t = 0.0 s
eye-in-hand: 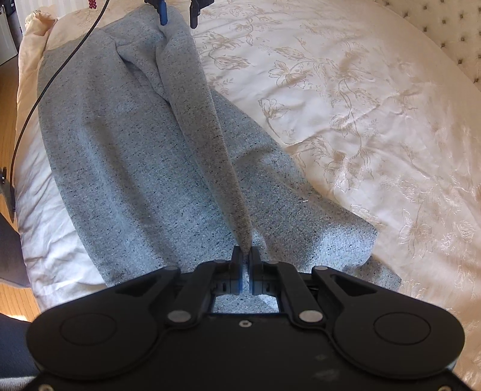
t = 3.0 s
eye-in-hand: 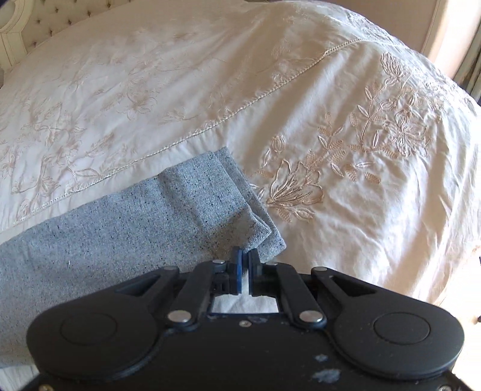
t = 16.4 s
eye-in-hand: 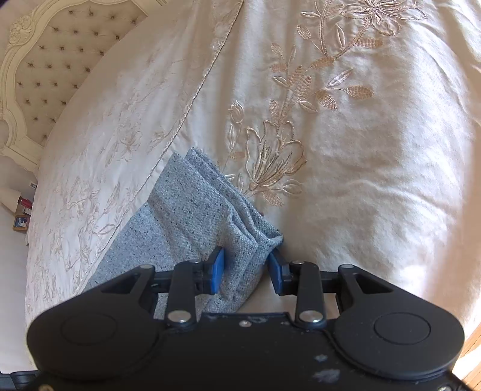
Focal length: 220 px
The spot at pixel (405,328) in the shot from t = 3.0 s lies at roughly 43 mm from the camera.
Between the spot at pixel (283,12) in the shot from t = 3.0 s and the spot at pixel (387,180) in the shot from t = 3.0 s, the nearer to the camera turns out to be the spot at pixel (387,180) in the shot from t = 3.0 s.
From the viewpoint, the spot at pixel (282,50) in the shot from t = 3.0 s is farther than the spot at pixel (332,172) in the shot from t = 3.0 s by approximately 96 mm.
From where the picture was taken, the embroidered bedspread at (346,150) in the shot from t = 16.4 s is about 123 mm away.
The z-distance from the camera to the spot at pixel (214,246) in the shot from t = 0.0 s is 224 mm.
